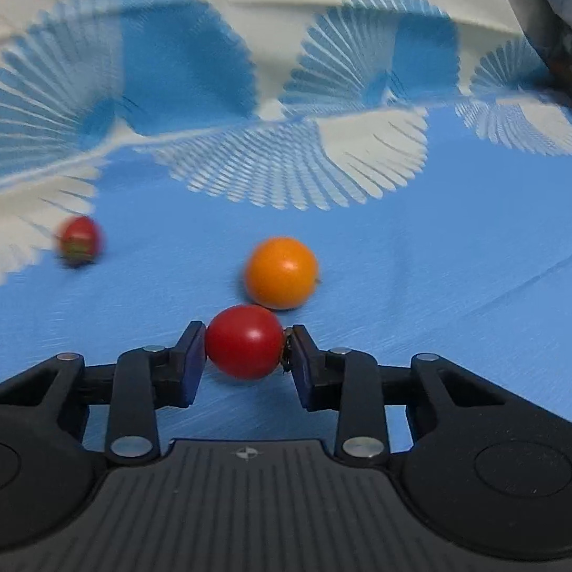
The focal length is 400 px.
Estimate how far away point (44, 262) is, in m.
0.232
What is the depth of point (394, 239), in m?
0.241
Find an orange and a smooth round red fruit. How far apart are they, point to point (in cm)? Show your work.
Orange: pixel (282, 271), depth ≈ 19.0 cm
Smooth round red fruit: pixel (244, 340), depth ≈ 13.5 cm
Gap in the image plane ≈ 2.7 cm
Depth gap = 19.0 - 13.5 = 5.5 cm
Total distance = √(gap in the image plane² + depth gap²) = √(2.7² + 5.5²) = 6.1 cm
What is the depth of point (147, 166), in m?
0.303
